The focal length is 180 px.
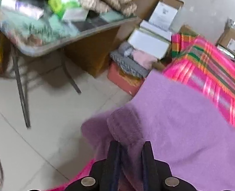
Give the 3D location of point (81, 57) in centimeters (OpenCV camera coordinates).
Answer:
(-25.1, -26.1, 123.6)

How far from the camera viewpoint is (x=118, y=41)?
114.0 centimetres

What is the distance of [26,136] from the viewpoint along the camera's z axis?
812 mm

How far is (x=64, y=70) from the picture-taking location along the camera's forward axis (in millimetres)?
1065

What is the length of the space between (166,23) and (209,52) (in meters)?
0.826

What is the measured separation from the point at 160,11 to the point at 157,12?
2.6cm

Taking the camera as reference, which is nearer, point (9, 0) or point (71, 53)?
point (9, 0)

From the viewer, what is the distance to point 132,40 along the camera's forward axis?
4.051 ft

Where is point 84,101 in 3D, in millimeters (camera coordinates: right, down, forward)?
(-202, 35, 1111)

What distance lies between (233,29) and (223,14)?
16.4 centimetres

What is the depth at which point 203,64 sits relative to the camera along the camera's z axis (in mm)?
409

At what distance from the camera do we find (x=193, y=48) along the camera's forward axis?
458 millimetres

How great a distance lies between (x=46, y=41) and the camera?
43.7 centimetres

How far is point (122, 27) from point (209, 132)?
93.9cm

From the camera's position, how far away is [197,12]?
119.4 centimetres

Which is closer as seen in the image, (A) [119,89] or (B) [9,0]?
(B) [9,0]

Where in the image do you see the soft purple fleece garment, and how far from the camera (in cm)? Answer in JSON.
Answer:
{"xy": [196, 132], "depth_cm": 19.2}
